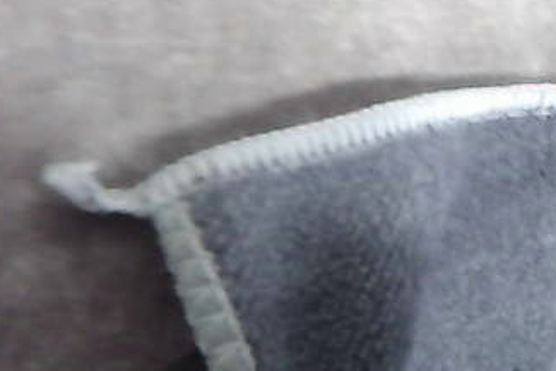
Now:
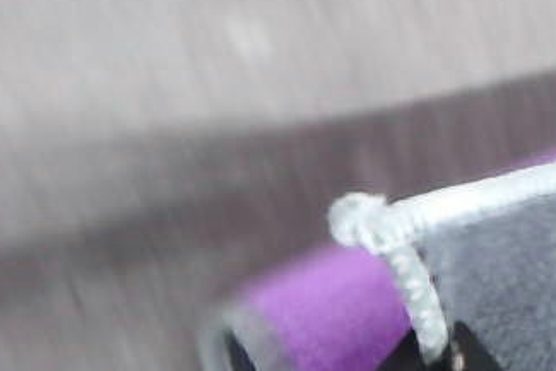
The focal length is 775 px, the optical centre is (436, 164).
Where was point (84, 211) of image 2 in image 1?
out of view
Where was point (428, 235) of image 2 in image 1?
moved
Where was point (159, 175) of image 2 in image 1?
out of view
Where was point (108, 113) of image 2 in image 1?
out of view
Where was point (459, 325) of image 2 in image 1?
on the gripper
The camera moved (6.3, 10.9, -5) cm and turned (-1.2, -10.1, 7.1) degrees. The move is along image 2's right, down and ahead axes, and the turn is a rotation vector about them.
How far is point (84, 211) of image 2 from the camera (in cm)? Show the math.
Same point in image 1: out of view, so can't triangulate
Estimated depth ≈ 16.2 cm
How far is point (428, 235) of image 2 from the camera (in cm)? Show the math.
Same point in image 1: it moved, so can't triangulate
Estimated depth ≈ 14.8 cm
